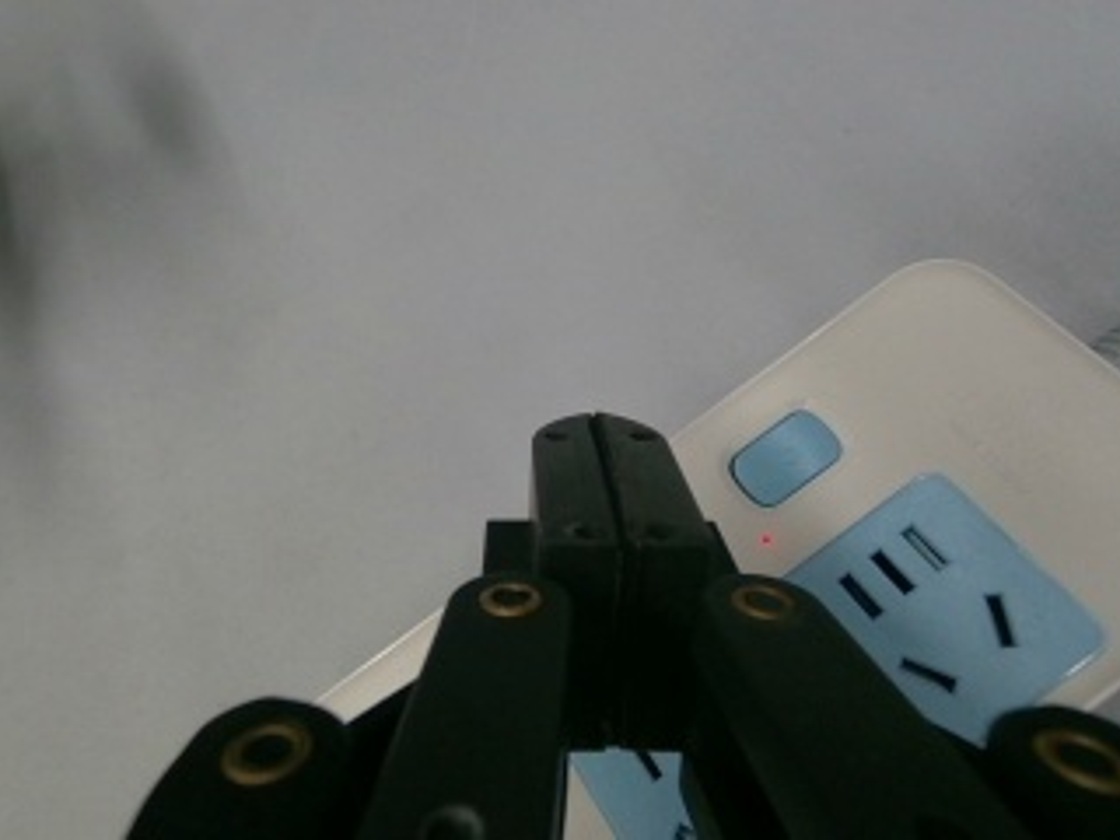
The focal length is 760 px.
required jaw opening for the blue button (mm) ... 11
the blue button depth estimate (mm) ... 132
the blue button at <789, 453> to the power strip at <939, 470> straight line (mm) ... 24
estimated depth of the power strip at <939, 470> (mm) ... 124
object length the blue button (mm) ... 18
